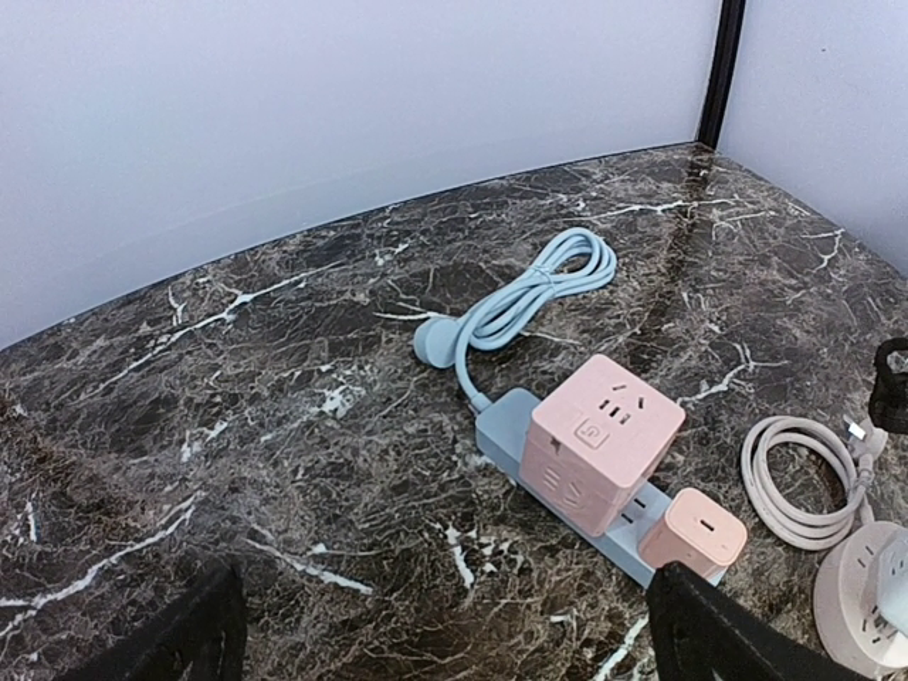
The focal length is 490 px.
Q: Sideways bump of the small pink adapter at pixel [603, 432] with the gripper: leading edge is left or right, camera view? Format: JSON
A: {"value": "right"}
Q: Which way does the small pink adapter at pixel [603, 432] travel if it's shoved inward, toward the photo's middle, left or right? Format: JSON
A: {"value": "left"}
